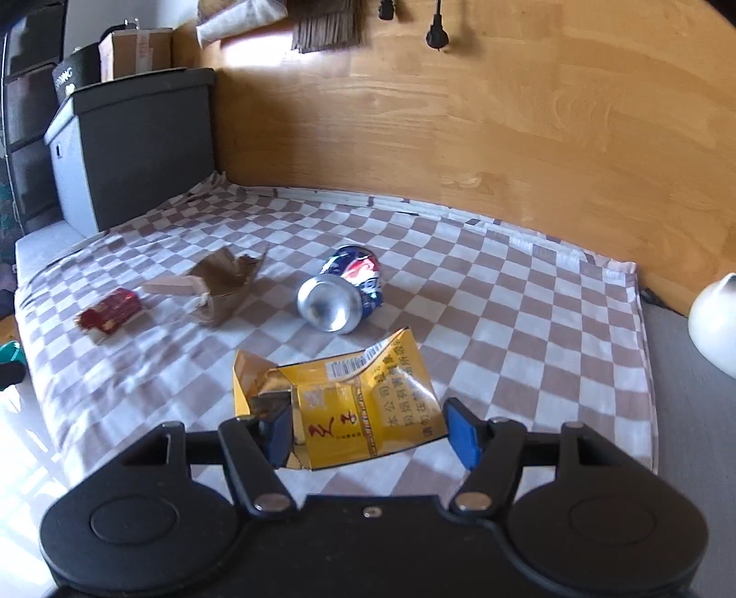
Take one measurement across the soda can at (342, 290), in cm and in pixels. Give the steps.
Real span ≈ 10.0 cm
Edge pixels: (309, 323), (377, 258)
Span in pixels = √((377 − 309)² + (323 − 258)²) = 94 px
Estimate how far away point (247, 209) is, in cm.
66.2
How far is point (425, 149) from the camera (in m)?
0.513
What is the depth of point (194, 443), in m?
0.080
